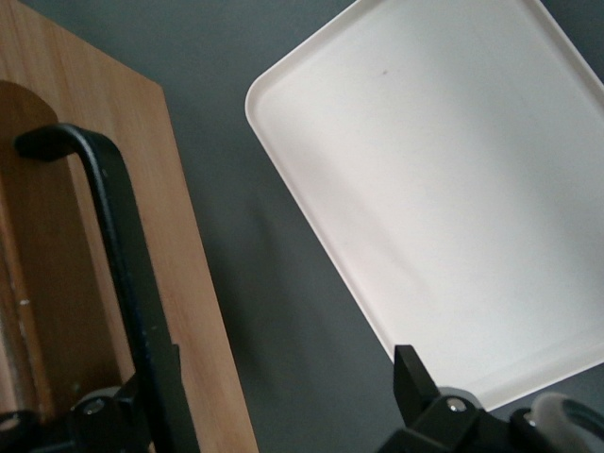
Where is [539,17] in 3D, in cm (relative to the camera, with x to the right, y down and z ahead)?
(19.9, -18.0, 30.8)

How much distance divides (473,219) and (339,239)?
0.124 metres

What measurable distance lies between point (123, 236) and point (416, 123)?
294 mm

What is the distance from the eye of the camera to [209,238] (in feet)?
1.303

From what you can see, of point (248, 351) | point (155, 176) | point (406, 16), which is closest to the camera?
point (155, 176)

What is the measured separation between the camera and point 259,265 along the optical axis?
383 millimetres

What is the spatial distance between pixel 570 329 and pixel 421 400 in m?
0.287

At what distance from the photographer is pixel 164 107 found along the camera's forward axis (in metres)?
0.242

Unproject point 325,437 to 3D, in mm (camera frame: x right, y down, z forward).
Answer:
(19, 216, 371)

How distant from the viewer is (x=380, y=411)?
0.356m

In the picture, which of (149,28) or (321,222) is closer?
(321,222)

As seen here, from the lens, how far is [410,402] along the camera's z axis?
0.112 meters

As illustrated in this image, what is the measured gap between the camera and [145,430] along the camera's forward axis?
11.2cm

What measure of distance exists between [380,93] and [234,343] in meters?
0.297

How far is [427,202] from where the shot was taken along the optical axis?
337 mm

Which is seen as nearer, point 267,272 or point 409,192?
point 409,192

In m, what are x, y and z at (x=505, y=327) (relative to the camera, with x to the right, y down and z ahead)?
(0.179, 0.090, 0.324)

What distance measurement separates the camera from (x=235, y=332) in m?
0.393

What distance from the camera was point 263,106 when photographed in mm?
374

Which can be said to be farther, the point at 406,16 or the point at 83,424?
the point at 406,16

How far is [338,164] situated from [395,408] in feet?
0.801

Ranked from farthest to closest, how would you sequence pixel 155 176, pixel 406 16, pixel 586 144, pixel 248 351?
1. pixel 248 351
2. pixel 406 16
3. pixel 586 144
4. pixel 155 176
